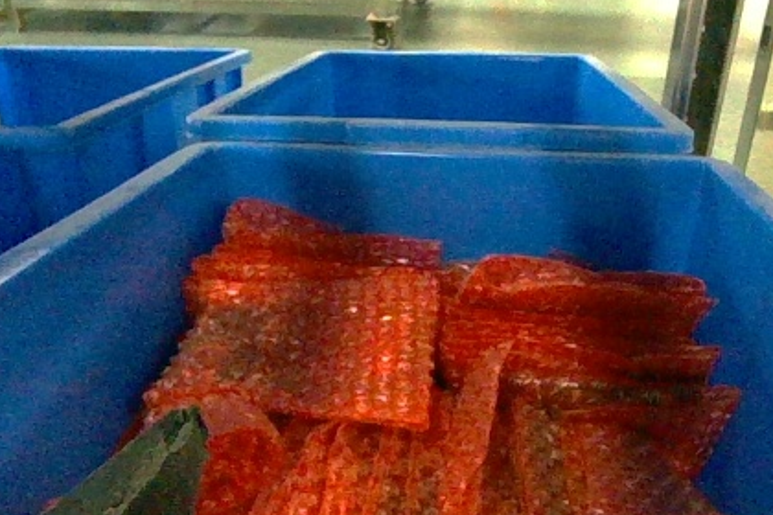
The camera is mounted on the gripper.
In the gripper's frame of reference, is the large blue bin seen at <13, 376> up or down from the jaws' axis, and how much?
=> down: 4.3 in
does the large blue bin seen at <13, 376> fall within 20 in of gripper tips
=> yes
